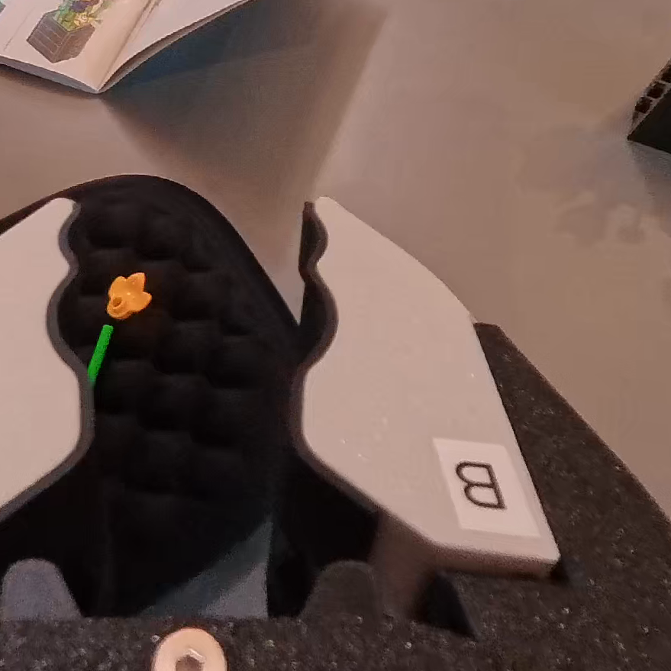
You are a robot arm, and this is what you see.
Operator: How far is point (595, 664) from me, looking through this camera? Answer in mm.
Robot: 66mm
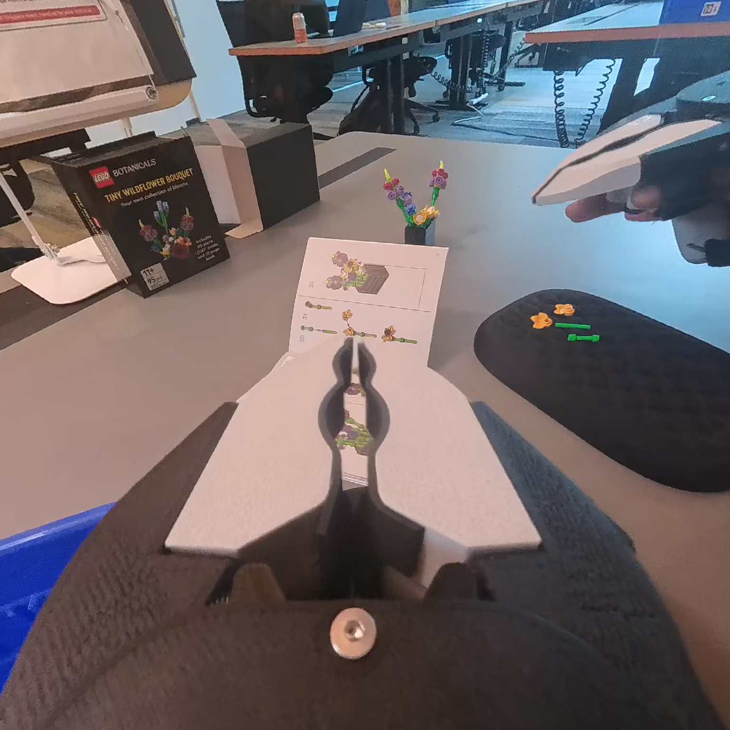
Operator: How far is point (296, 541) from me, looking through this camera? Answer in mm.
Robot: 66mm
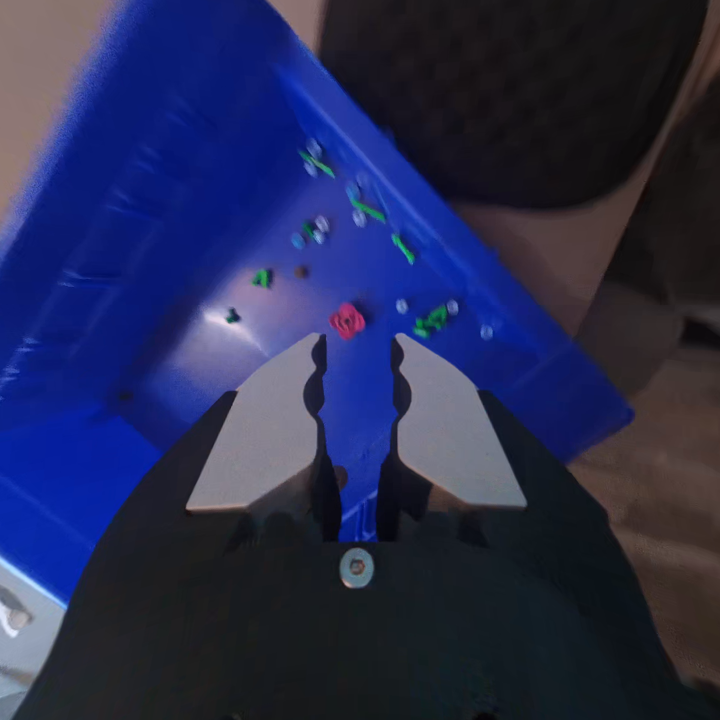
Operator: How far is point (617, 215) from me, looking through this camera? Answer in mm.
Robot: 177mm
